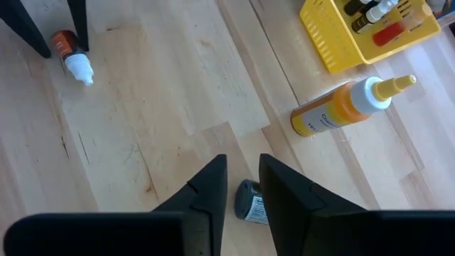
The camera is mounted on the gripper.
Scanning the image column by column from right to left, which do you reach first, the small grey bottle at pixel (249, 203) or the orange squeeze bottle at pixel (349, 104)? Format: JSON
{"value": "the orange squeeze bottle"}

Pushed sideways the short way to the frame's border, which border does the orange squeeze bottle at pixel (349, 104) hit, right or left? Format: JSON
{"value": "right"}

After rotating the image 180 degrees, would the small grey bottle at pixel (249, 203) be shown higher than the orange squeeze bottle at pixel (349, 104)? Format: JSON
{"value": "yes"}

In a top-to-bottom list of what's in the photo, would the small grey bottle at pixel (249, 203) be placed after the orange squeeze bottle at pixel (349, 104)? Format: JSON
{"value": "yes"}

